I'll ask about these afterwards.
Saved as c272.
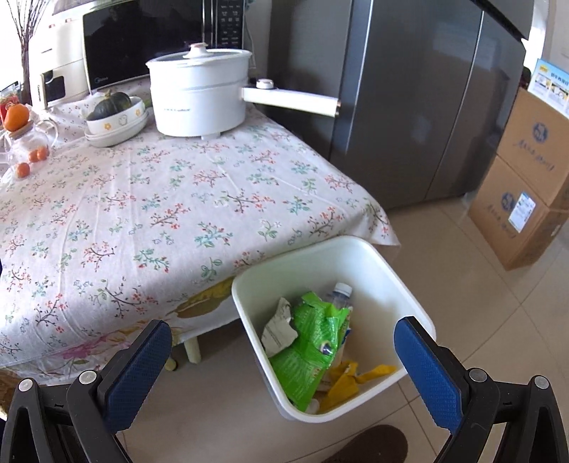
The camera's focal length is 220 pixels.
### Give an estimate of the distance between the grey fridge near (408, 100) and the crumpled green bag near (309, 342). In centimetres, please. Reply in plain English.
Estimated: 58.0 cm.

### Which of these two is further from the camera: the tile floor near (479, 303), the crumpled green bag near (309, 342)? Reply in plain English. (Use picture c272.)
The tile floor lies farther out.

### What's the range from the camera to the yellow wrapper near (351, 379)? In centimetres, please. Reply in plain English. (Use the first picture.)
About 33.4 cm from the camera.

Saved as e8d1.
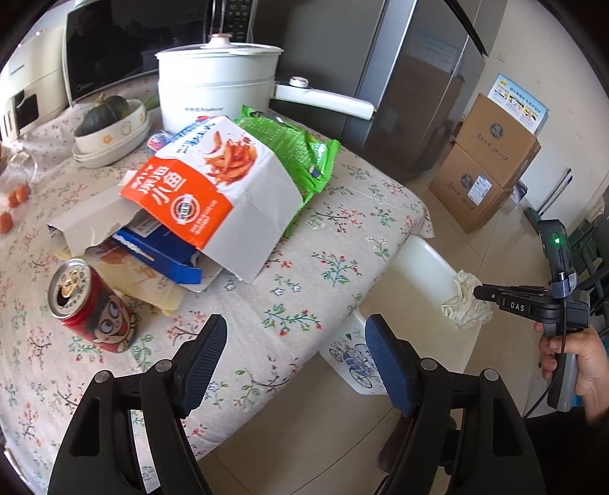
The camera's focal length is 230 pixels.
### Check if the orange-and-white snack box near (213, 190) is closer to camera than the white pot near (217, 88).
yes

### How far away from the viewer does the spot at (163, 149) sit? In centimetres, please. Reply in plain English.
The camera is 19.3 cm from the spot at (163, 149).

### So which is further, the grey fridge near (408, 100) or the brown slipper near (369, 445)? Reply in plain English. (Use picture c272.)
The grey fridge is more distant.

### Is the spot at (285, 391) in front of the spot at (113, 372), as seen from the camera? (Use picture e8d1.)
no

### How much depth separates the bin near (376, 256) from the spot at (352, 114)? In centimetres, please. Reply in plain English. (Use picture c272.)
14.1 cm behind.

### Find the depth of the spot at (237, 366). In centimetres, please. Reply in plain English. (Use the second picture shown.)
About 17.3 cm.

